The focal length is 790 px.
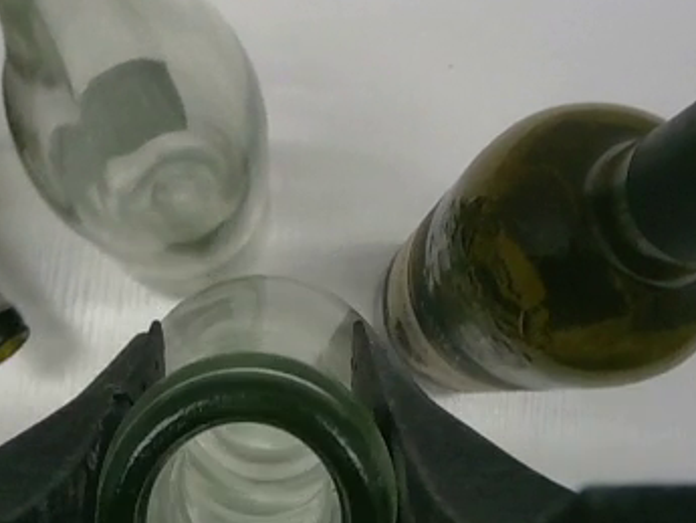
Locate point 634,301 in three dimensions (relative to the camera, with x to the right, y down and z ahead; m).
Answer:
(0.064, 0.009, 0.181)

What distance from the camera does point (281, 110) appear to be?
40.0cm

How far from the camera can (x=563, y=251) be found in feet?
0.590

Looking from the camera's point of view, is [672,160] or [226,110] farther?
[226,110]

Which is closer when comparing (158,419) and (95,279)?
(158,419)

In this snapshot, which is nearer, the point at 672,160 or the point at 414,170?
the point at 672,160

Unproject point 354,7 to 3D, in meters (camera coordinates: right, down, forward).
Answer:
(0.003, -0.133, 0.414)

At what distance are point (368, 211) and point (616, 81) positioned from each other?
0.149m

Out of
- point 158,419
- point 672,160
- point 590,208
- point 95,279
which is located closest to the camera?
point 158,419

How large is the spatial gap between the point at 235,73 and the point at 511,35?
242 mm

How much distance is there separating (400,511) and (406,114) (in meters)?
0.336

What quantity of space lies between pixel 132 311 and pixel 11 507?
12.29 inches

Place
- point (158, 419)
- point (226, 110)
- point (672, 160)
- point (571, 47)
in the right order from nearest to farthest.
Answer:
point (158, 419), point (672, 160), point (226, 110), point (571, 47)

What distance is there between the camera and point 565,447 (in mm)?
384

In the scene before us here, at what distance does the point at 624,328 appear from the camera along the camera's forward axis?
18.7 cm

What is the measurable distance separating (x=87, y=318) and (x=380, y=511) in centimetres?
30.8

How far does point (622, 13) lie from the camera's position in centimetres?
42.6

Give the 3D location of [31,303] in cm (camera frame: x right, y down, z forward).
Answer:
(-15.3, 2.0, 37.3)

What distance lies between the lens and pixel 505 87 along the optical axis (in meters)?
0.413

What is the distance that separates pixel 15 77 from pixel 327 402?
14.4 centimetres

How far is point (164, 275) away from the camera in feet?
1.059

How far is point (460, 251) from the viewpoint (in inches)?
8.06

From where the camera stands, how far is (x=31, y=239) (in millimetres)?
378
